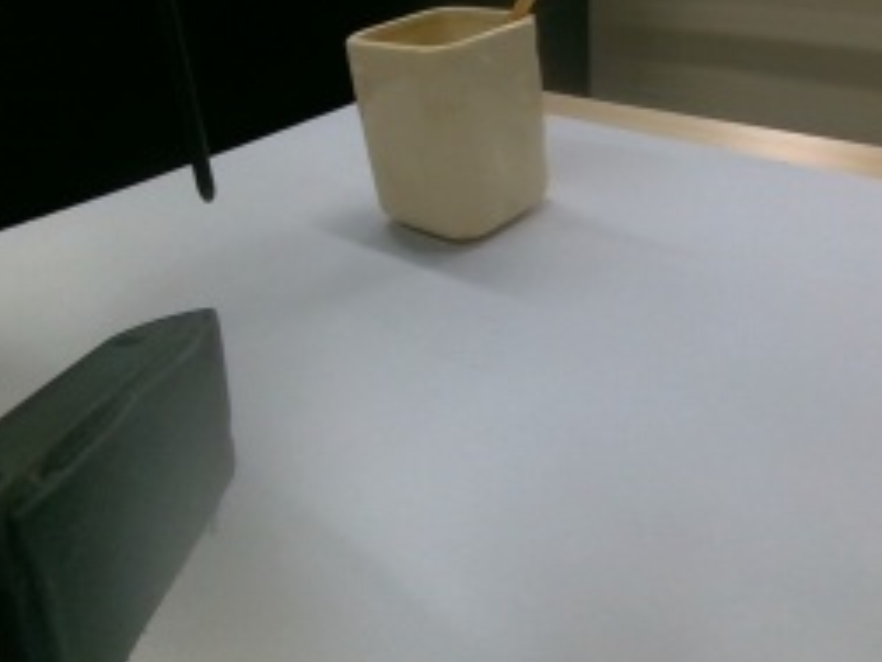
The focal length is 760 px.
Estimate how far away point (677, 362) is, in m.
0.31
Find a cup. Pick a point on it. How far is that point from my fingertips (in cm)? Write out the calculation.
Where the fingertips would meet: pixel (580, 330), depth ≈ 11.2 cm
Cup: pixel (456, 124), depth ≈ 38.6 cm
Ahead = object depth - fingertip depth = 38.6 - 11.2 = 27.4 cm
Right of the fingertips ≈ -4.1 cm
Down from the fingertips ≈ -8.8 cm
Straight-line distance = sqrt(ahead^2 + right^2 + down^2) = sqrt(27.4^2 + (-4.1)^2 + (-8.8)^2) = 29.1 cm
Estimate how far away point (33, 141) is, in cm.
76.1
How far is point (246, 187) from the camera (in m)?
0.54
